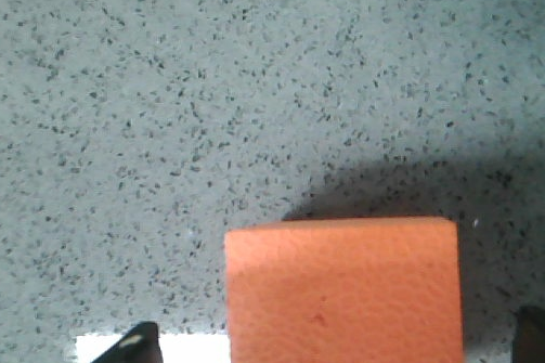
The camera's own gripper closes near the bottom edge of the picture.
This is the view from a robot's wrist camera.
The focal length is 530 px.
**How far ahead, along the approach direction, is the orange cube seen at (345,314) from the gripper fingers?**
14 millimetres

